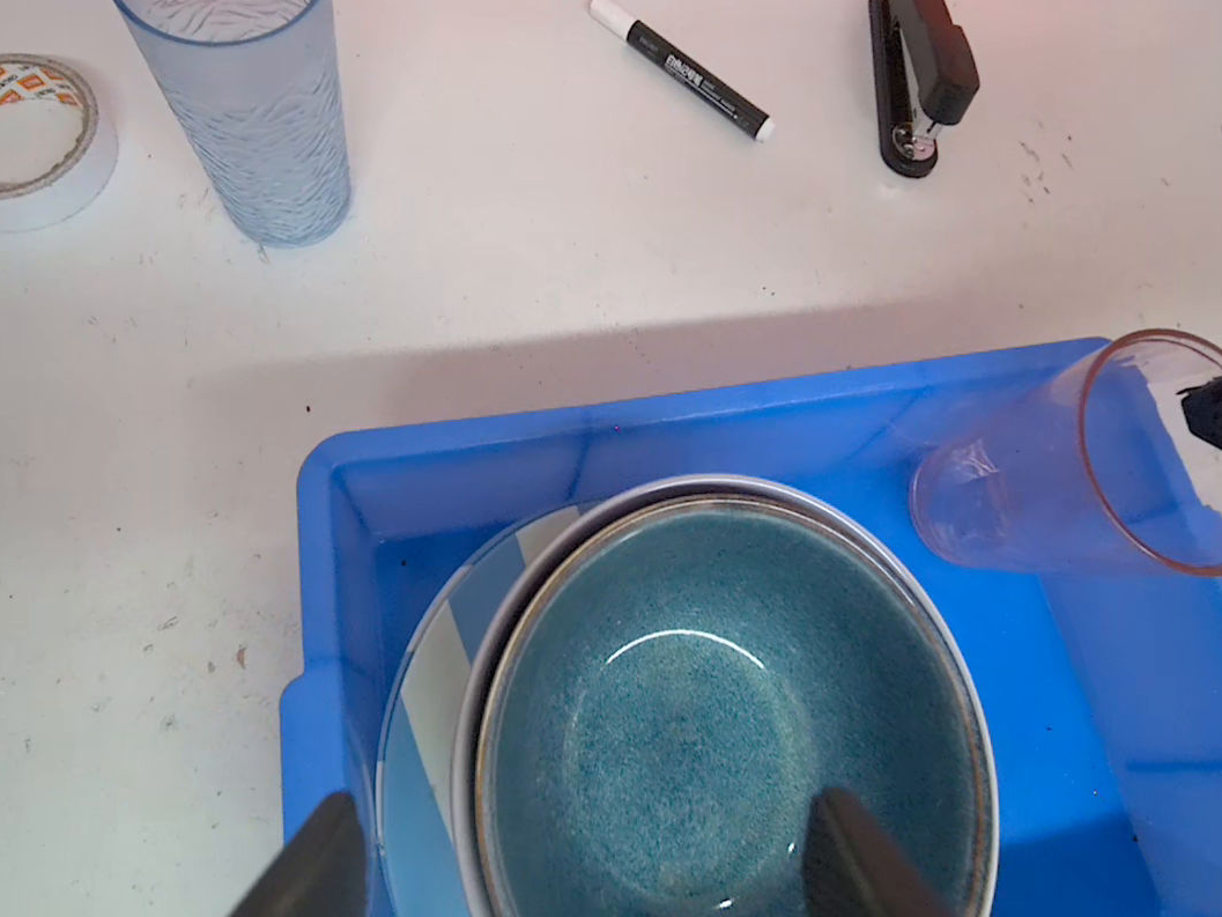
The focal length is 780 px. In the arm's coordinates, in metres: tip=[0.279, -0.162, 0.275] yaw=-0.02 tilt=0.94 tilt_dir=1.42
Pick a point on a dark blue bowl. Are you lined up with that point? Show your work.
Dark blue bowl: pixel (723, 734)
Where the gripper would land if it went straight down: (506, 830)
Gap right in the image ≈ 0.077 m
Gap up in the image ≈ 0.026 m
Image right, in the arm's axes = (cos(yaw), sin(yaw)) = (cos(-0.02), sin(-0.02)) = (1.000, -0.020)
Image up, in the arm's axes = (-sin(yaw), cos(yaw)) = (0.020, 1.000)
Move = gap right · image right + gap up · image up = 0.077 · (1.000, -0.020) + 0.026 · (0.020, 1.000) = (0.078, 0.024) m
Target = tip + move = (0.279, -0.162) + (0.078, 0.024) = (0.357, -0.138) m
Length of the move = √(0.078² + 0.024²) = 0.082 m
Lined up (within 0.02 m)? 0.082 ≥ 0.02, so no
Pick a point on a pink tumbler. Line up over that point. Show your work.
Pink tumbler: pixel (1087, 480)
Where the gripper would land if it went straight down: (506, 830)
Gap right in the image ≈ 0.199 m
Gap up in the image ≈ 0.099 m
Image right, in the arm's axes = (cos(yaw), sin(yaw)) = (cos(-0.02), sin(-0.02)) = (1.000, -0.020)
Image up, in the arm's axes = (-sin(yaw), cos(yaw)) = (0.020, 1.000)
Move = gap right · image right + gap up · image up = 0.199 · (1.000, -0.020) + 0.099 · (0.020, 1.000) = (0.201, 0.095) m
Target = tip + move = (0.279, -0.162) + (0.201, 0.095) = (0.480, -0.067) m
Length of the move = √(0.201² + 0.095²) = 0.222 m
Lined up before moving (within 0.02 m)? 0.222 ≥ 0.02, so no
